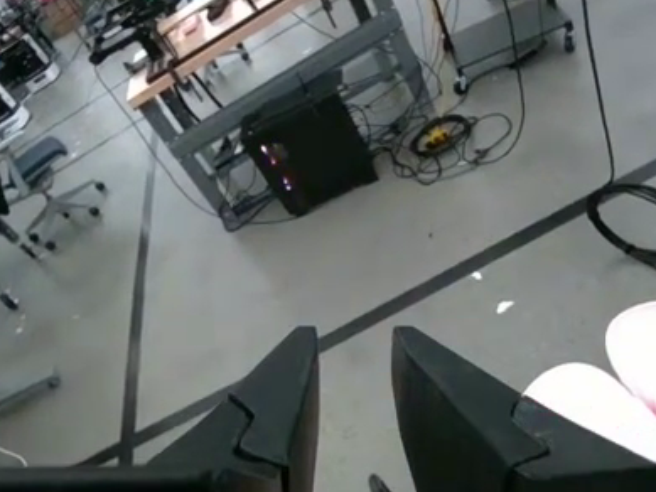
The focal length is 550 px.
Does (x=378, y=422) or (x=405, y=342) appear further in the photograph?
(x=378, y=422)

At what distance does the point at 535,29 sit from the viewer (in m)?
2.609

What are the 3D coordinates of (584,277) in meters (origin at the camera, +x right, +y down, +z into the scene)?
(0.768, 0.094, 1.677)

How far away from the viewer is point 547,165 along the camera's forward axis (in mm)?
2103

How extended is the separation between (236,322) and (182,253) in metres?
0.773

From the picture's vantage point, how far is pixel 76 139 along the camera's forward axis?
4847mm

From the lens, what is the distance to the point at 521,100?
245.4 cm

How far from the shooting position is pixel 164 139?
251.7cm

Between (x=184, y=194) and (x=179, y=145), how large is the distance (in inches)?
33.80

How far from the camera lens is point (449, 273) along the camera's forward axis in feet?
6.339

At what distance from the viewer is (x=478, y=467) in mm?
66

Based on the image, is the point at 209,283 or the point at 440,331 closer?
the point at 440,331

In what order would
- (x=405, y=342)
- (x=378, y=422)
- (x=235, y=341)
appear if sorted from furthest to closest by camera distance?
(x=235, y=341), (x=378, y=422), (x=405, y=342)

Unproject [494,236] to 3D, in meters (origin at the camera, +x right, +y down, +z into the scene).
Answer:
(0.586, -0.033, 1.962)

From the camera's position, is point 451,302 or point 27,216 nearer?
point 451,302

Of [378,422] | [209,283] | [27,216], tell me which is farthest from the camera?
[27,216]

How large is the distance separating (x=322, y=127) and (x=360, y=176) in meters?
0.310

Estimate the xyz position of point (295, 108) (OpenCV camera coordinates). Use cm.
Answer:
(-14.0, -58.1, 230.9)

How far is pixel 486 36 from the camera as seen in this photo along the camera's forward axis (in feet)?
9.070

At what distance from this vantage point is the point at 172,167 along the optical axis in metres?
3.703

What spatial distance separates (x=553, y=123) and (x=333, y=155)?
92.1 centimetres

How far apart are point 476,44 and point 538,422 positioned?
9.711ft

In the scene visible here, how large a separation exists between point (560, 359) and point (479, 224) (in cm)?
64.6
